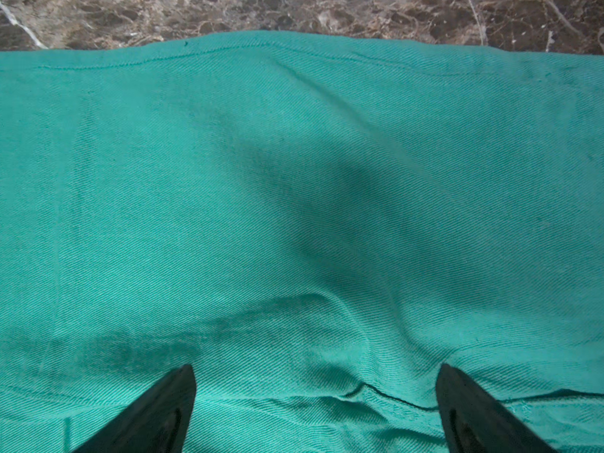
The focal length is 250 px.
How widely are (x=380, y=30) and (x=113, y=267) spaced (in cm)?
22.8

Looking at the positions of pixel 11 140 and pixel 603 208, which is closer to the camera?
pixel 603 208

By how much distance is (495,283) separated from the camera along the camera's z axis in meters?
0.15

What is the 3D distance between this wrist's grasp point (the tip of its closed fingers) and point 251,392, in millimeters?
71

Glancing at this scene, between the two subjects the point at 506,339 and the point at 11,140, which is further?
the point at 11,140

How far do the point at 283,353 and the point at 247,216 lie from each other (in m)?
0.08

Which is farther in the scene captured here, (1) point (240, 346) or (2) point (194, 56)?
(2) point (194, 56)

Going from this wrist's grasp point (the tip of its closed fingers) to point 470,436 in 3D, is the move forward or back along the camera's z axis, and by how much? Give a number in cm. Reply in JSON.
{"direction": "back", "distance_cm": 2.0}

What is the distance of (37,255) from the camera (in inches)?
6.61

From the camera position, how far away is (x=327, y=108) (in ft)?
0.56

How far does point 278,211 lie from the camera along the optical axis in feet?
0.54

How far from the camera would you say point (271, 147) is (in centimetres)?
17.1

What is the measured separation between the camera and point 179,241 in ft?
0.54

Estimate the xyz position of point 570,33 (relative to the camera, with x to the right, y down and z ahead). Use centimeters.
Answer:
(17.6, -11.8, 16.2)

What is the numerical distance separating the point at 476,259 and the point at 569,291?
59mm

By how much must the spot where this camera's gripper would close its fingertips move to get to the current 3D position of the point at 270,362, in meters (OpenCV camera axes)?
(-0.023, 0.022, 0.053)

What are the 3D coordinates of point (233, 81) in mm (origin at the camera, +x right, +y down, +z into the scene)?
(-46, -92, 177)

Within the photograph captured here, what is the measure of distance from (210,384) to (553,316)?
0.698ft

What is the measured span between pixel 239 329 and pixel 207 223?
64mm

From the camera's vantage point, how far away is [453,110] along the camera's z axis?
16.5 centimetres

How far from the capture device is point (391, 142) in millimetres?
166

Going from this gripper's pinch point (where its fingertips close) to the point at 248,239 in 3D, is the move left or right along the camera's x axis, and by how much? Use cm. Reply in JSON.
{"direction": "left", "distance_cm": 3.8}

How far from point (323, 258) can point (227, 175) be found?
8.0cm

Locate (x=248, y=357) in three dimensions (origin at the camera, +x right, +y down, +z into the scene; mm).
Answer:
(-31, 71, 149)

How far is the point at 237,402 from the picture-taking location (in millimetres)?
154
